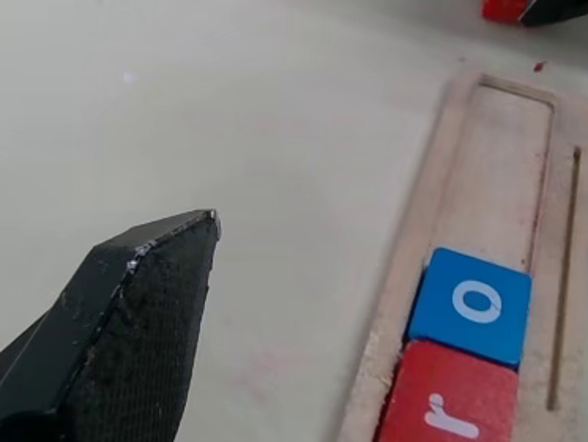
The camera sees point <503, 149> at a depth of 0.224 meters.
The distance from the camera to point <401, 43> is 0.263 meters.
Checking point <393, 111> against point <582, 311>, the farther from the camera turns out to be point <393, 111>.
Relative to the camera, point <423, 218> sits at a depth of 0.201 meters.
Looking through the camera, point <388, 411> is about 0.154 meters away.
